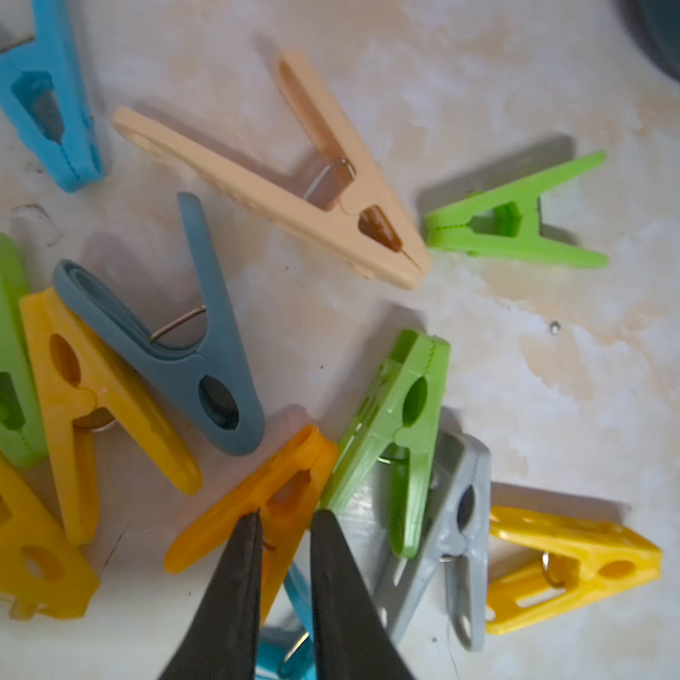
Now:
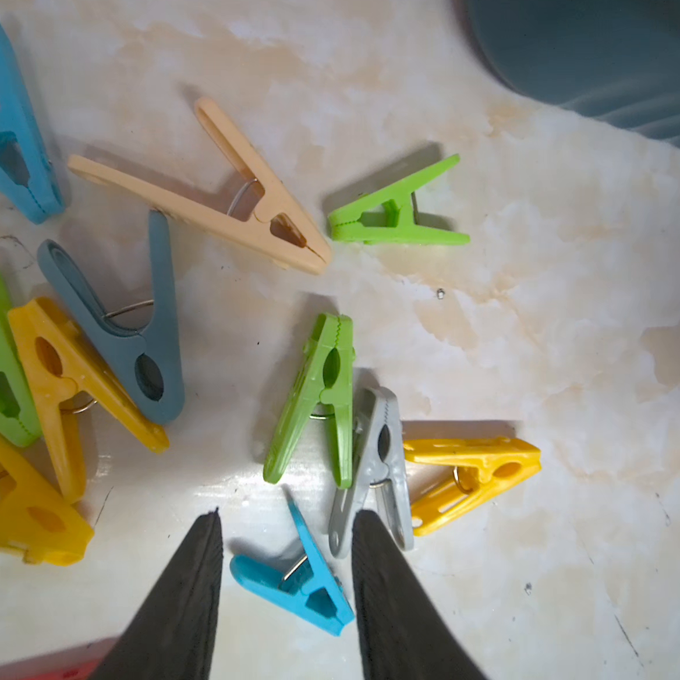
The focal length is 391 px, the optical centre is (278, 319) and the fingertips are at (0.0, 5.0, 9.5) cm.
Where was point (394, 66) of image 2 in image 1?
[525, 34]
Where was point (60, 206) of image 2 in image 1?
[98, 173]
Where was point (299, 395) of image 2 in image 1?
[368, 429]
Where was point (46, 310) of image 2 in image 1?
[67, 301]
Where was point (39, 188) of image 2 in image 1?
[74, 147]
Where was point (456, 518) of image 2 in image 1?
[544, 618]
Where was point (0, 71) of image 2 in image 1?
out of view
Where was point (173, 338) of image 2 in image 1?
[221, 352]
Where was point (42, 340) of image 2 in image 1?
[59, 338]
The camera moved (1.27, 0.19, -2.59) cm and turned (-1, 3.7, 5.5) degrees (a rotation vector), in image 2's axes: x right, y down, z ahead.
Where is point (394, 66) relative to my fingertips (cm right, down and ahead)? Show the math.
In image 1: (525, 34)
Lens distortion: small
Corrected for the turn = (525, 34) rotated by (1, -3.7, -5.5) degrees = (466, 13)
Disparity in x = 466 - 394 = 72 px
Pixels from centre = 466 - 278 = 188 px
Depth = (focal length * move right - pixels from centre * move ahead) / disparity = (391 * 1.27 - 188 * (-2.59)) / 72 = (496.57 - (-486.92)) / 72 = 983.49 / 72 = 13.7 cm
Right of the camera ~ 4.1 cm
Down from the camera ~ -8.3 cm
From the fingertips = (right, down, depth) - fingertips = (4.1, -8.3, 13.7) - (0.0, 5.0, 9.5) = (4.1, -13.3, 4.2) cm
If I closed now, would that point be between the fingertips? no
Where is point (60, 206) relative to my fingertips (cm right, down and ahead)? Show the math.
In image 1: (98, 173)
Lens distortion: small
Corrected for the turn = (98, 173) rotated by (1, -3.7, -5.5) degrees = (51, 180)
Disparity in y = 180 - 206 = -26 px
Pixels from centre = 180 - 319 = -139 px
Depth = (focal length * move down - pixels from centre * move ahead) / disparity = (391 * 0.19 - (-139) * (-2.59)) / (-26) = (74.29 - 360.01) / (-26) = -285.72 / (-26) = 11.0 cm
Right of the camera ~ -6.1 cm
Down from the camera ~ -3.0 cm
From the fingertips = (right, down, depth) - fingertips = (-6.1, -3.0, 11.0) - (0.0, 5.0, 9.5) = (-6.1, -8.0, 1.5) cm
If I closed now, would that point be between the fingertips? no
